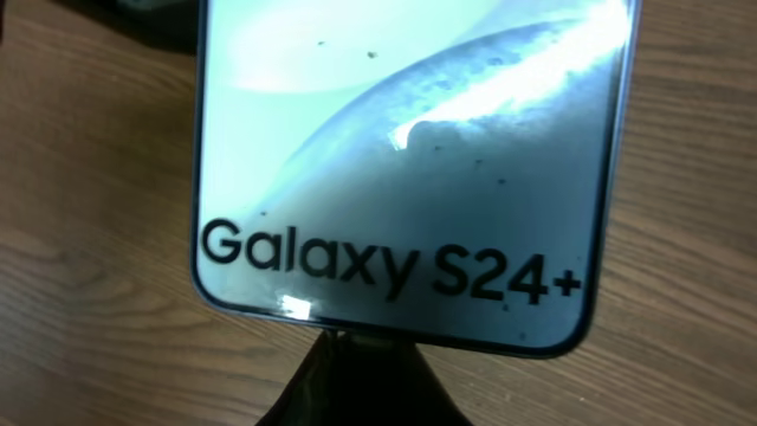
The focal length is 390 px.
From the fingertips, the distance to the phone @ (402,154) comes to 0.05 m.
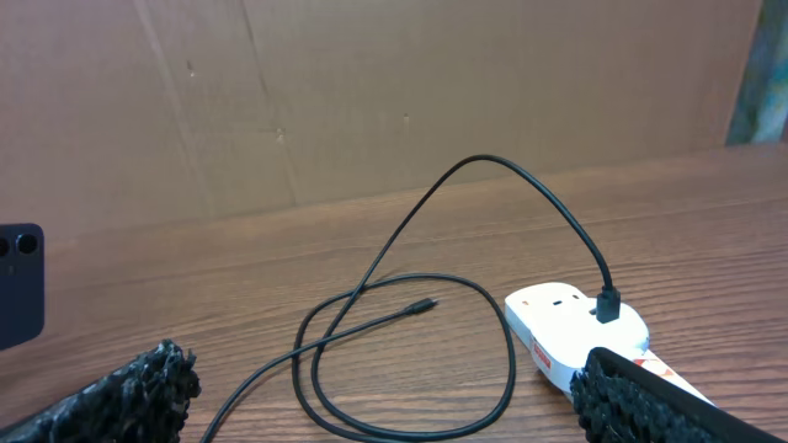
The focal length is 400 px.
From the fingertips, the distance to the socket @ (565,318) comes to 0.22 m.
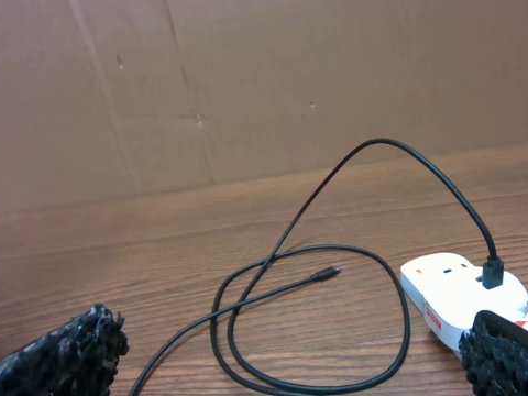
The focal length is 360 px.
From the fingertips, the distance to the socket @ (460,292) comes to 0.21 m.
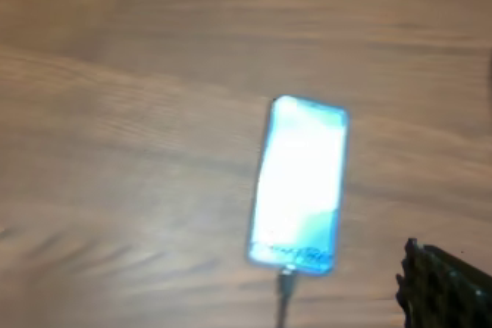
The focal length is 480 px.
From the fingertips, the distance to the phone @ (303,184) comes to 0.37 m.
